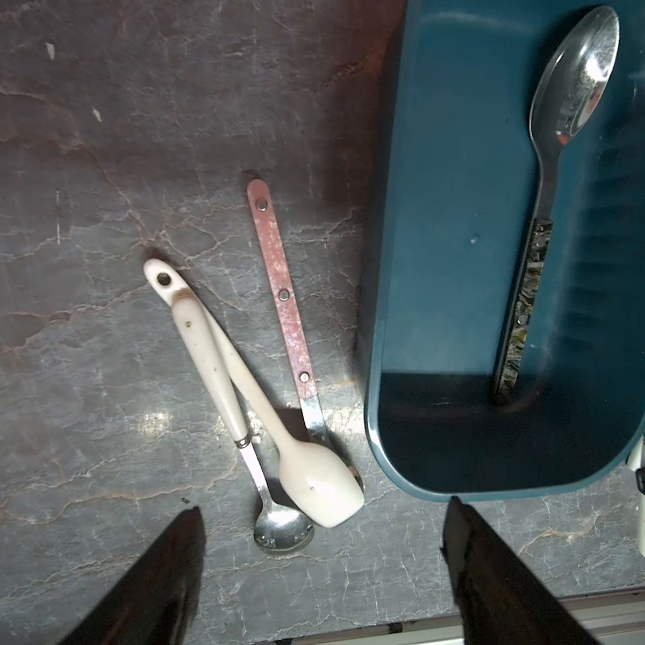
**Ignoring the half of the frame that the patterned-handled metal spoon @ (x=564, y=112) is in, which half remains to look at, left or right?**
left

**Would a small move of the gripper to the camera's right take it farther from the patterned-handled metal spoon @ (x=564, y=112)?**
no

